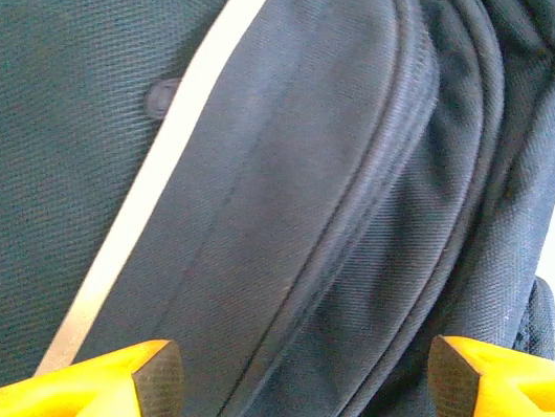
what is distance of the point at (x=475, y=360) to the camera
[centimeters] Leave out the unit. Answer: 7.4
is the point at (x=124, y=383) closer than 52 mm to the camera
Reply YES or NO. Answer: NO
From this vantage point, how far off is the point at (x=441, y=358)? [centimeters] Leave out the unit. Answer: 8.5
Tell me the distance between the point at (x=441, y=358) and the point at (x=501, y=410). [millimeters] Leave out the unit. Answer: 24
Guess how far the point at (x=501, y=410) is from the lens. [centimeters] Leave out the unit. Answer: 6.1
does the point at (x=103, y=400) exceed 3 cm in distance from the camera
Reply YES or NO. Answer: YES
